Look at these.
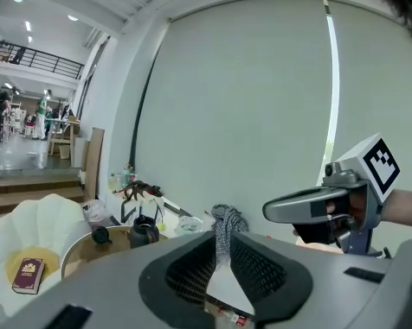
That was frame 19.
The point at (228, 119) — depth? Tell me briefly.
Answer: I'd say 81.2 cm.
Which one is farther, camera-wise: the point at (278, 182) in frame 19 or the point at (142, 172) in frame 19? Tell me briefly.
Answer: The point at (142, 172) in frame 19 is farther.
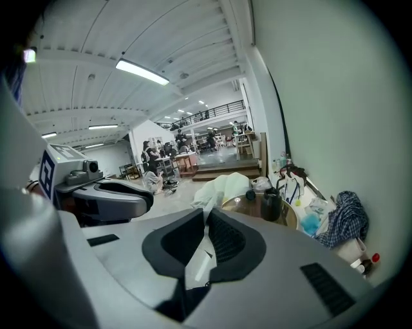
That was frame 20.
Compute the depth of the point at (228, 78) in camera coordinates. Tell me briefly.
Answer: It's roughly 211.7 cm from the lens.
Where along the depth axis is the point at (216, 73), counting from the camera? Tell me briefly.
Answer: Looks like 216.4 cm.
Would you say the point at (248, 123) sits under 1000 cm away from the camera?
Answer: yep
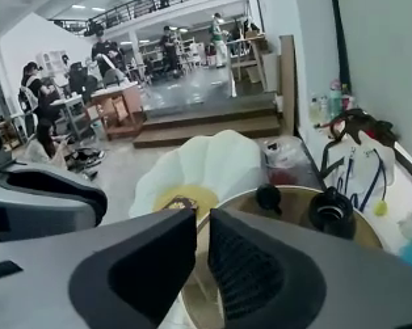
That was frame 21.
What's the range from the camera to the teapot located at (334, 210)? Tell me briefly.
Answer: I'd estimate 42.6 cm.
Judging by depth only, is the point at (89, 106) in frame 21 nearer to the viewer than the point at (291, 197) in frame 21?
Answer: nope
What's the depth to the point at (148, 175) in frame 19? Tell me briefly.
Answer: Roughly 130.0 cm.
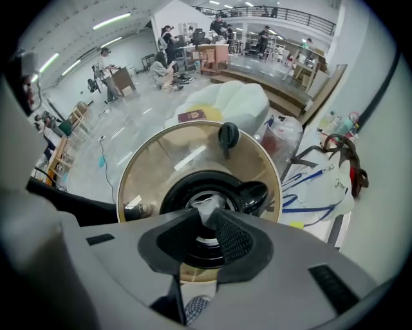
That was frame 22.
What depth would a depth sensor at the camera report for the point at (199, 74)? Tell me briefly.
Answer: About 208.9 cm.
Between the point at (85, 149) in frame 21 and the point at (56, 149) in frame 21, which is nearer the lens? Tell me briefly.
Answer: I'd say the point at (56, 149) in frame 21.
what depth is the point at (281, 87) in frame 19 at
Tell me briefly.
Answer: Roughly 62.6 cm from the viewpoint.
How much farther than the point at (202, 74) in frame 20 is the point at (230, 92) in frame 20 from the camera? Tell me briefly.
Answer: It's 351.5 cm deeper.
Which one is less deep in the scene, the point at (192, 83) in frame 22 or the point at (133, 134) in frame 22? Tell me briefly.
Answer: The point at (133, 134) in frame 22.
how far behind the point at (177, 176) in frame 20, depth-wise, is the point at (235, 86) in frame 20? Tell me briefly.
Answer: Just about 195.0 cm.
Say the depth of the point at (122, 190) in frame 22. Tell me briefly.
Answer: Maybe 27.8 cm.
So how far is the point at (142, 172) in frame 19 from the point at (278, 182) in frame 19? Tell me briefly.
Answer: Close to 130.1 cm.
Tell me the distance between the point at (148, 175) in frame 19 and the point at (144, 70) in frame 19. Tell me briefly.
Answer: Straight line: 119.7 cm.
